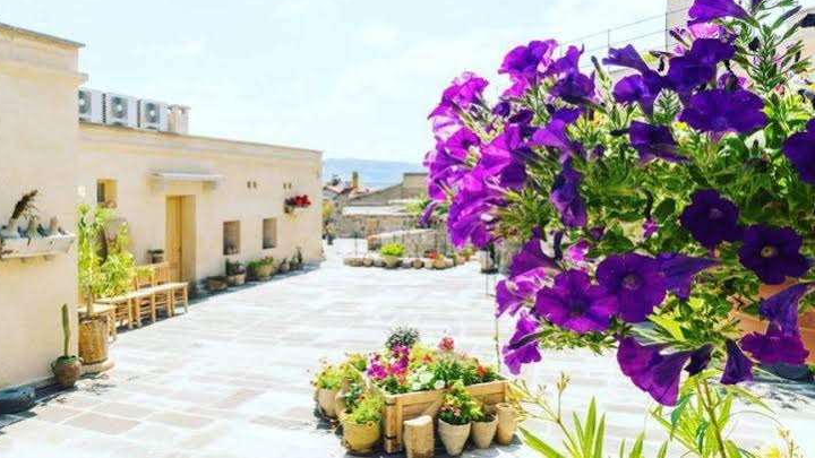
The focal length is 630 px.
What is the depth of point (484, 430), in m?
5.99
